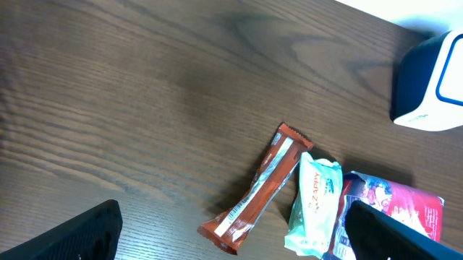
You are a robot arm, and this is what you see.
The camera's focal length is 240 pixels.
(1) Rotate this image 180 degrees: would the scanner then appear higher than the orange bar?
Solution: no
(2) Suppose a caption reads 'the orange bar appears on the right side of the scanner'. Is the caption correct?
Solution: no
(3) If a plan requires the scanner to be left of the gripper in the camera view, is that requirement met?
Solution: no
